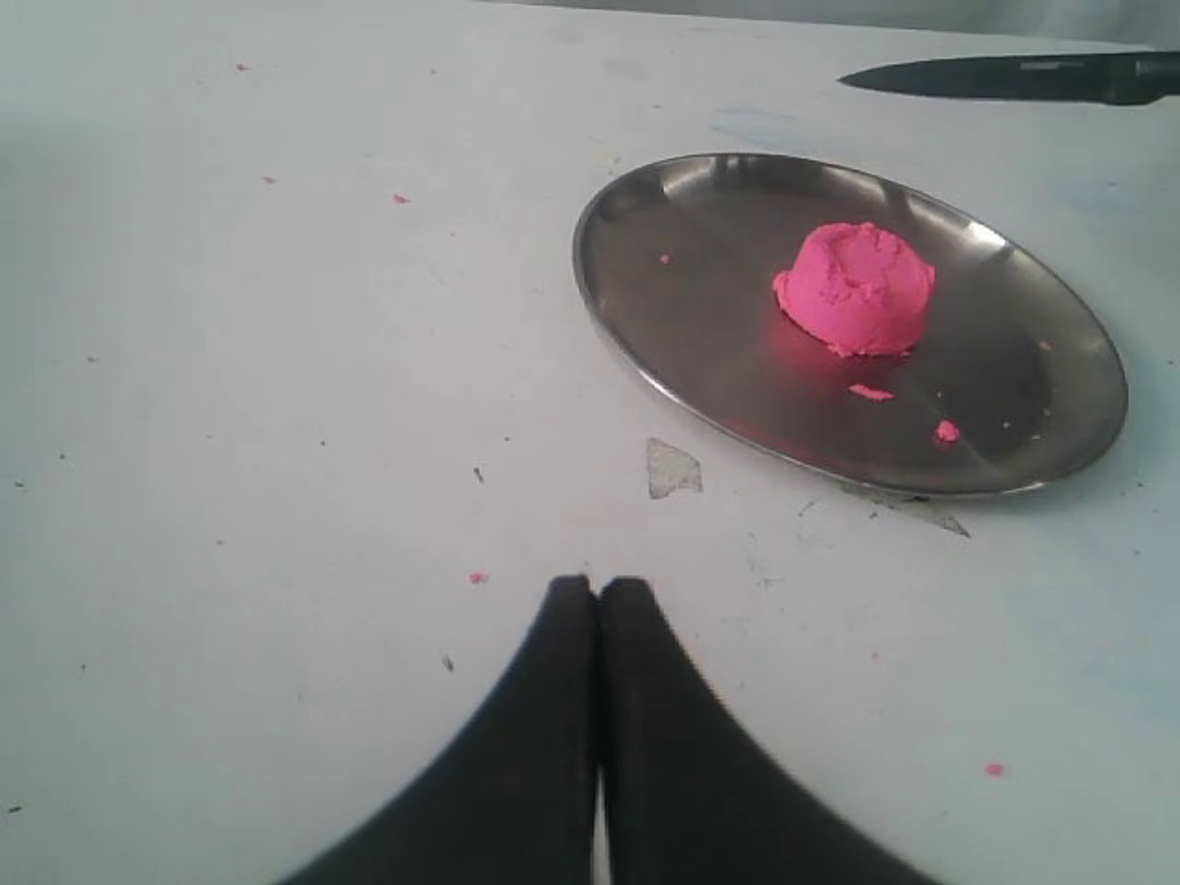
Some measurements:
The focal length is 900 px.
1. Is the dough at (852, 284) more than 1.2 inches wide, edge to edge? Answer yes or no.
Yes.
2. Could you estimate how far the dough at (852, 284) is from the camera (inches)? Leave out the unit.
16.1
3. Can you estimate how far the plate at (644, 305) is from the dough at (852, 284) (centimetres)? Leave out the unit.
9.4
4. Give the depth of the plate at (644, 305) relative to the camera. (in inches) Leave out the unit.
16.2
